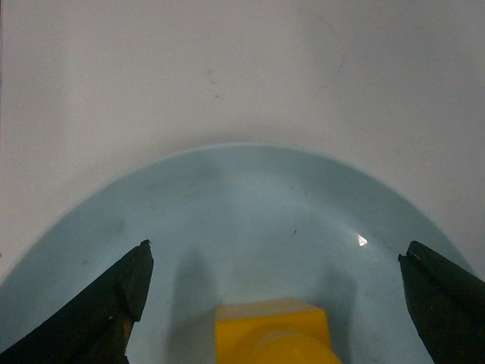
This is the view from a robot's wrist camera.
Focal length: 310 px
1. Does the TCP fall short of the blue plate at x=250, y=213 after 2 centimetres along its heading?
yep
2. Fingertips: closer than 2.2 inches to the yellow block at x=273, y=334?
yep
